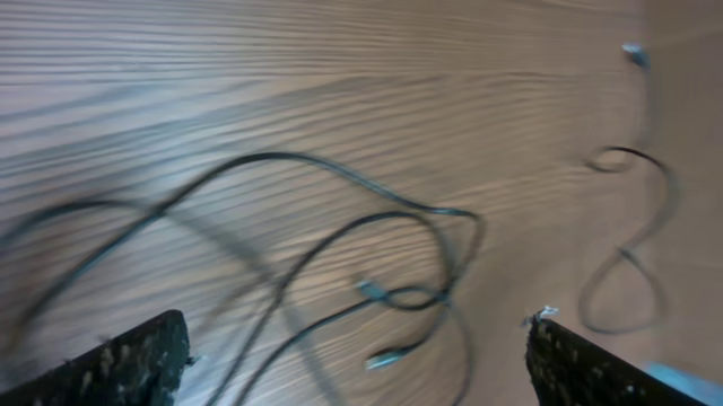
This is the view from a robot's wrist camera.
| the spot at (495, 230)/the spot at (52, 309) farther from lens | The spot at (495, 230) |
| depth of the spot at (565, 318) | 51.0 cm |
| depth reading for the spot at (33, 111) | 19.7 cm |
| est. distance the spot at (33, 111) to the spot at (400, 96) | 25.8 cm |
| closer to camera (the spot at (400, 96) vs the spot at (158, 243)) | The spot at (158, 243) |
